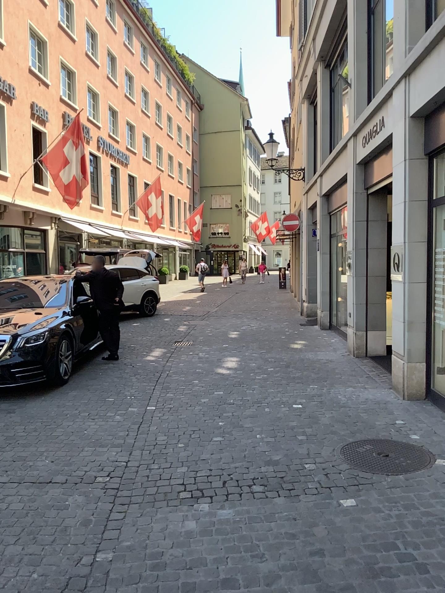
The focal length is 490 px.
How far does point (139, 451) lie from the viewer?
414 cm

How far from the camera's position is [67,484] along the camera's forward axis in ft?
11.7

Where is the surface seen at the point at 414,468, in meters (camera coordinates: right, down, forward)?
(1.42, 1.29, 3.68)

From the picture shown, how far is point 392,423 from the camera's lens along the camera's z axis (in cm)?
464

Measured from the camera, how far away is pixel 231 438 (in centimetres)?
441

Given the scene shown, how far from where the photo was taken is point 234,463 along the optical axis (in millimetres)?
3877

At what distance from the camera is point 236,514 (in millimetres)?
3098

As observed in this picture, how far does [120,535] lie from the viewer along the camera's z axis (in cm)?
291

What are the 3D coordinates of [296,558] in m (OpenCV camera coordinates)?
(0.39, 1.40, 2.63)

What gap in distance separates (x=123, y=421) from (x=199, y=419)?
75cm

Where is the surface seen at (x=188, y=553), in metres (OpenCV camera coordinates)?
(-0.20, 1.42, 2.71)

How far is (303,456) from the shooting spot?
13.1 ft

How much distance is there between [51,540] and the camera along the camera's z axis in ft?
9.42

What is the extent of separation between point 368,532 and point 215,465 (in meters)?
1.34
